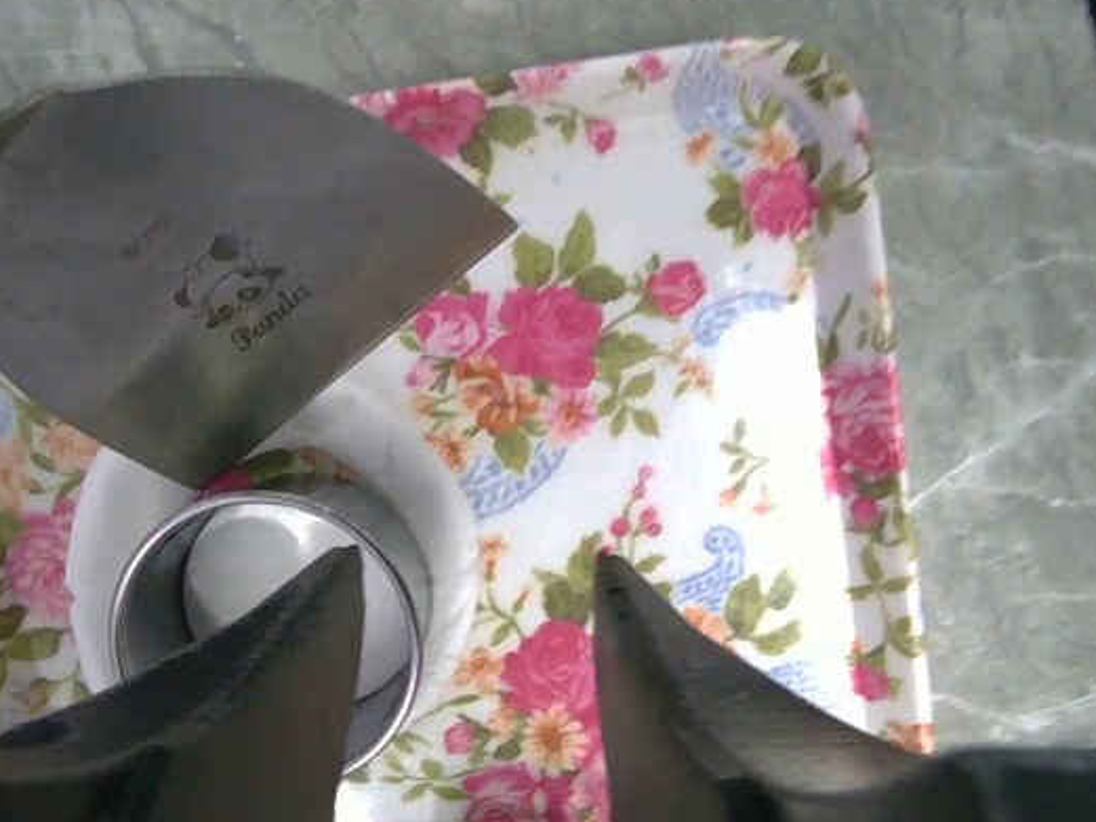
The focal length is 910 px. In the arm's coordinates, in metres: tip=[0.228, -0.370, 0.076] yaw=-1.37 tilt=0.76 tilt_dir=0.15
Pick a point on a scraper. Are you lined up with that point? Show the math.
Scraper: pixel (194, 268)
Going straight down, the gripper lands at: (477, 503)
Offset right in the image ≈ -0.046 m
Offset up in the image ≈ 0.048 m
Image right, in the arm's axes = (cos(yaw), sin(yaw)) = (cos(-1.37), sin(-1.37)) = (0.199, -0.980)
Image up, in the arm's axes = (-sin(yaw), cos(yaw)) = (0.980, 0.199)
Move = offset right × image right + offset up × image up = -0.046 × (0.199, -0.980) + 0.048 × (0.980, 0.199) = (0.038, 0.055) m
Target = tip + move = (0.228, -0.370) + (0.038, 0.055) = (0.266, -0.315) m
Length of the move = √(0.038² + 0.055²) = 0.067 m
Lined up (within 0.02 m)? 0.067 ≥ 0.02, so no
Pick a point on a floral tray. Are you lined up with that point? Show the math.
Floral tray: pixel (764, 480)
Going straight down, the gripper lands at: (477, 503)
Offset right in the image ≈ 0.068 m
Offset up in the image ≈ 0.005 m
Image right, in the arm's axes = (cos(yaw), sin(yaw)) = (cos(-1.37), sin(-1.37)) = (0.199, -0.980)
Image up, in the arm's axes = (-sin(yaw), cos(yaw)) = (0.980, 0.199)
Move = offset right × image right + offset up × image up = 0.068 × (0.199, -0.980) + 0.005 × (0.980, 0.199) = (0.018, -0.066) m
Target = tip + move = (0.228, -0.370) + (0.018, -0.066) = (0.246, -0.436) m
Length of the move = √(0.018² + (-0.066)²) = 0.068 m
Lined up (within 0.02 m)? 0.068 ≥ 0.02, so no
